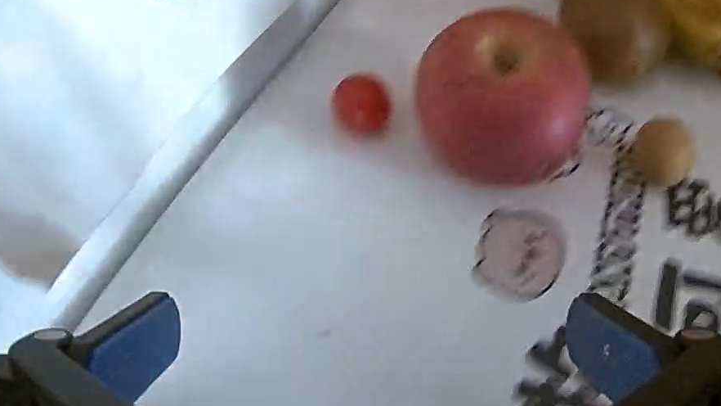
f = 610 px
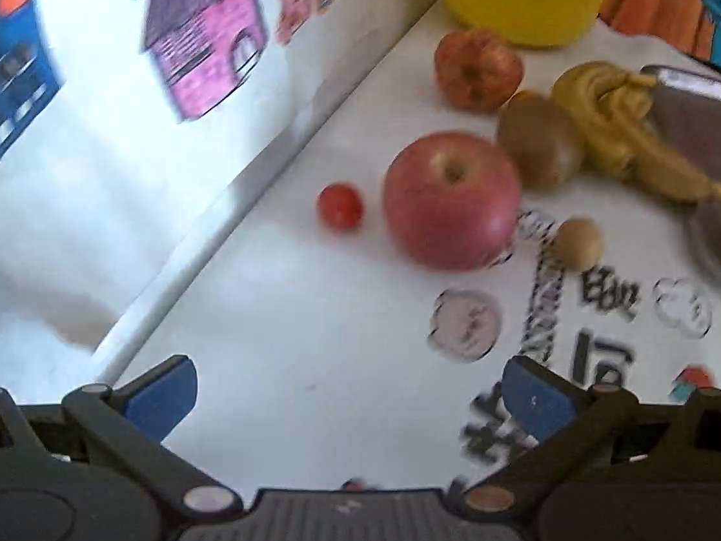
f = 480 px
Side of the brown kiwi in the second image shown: right.
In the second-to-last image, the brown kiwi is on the right.
